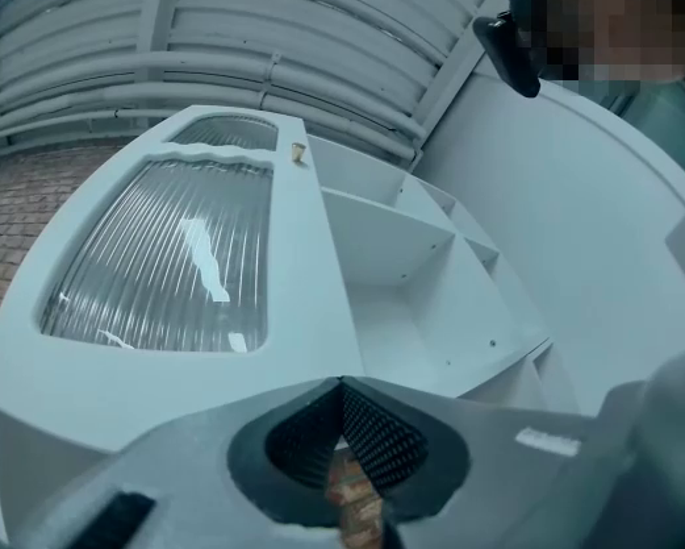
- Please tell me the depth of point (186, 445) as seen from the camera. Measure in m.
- I'd estimate 0.040 meters.
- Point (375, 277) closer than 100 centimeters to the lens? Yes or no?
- yes
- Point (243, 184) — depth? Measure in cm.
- Roughly 20.4 centimeters.
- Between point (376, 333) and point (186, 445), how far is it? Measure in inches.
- Around 18.4 inches.
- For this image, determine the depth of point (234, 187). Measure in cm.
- Point (234, 187) sits about 19.7 centimeters away.
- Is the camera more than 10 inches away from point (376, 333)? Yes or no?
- yes
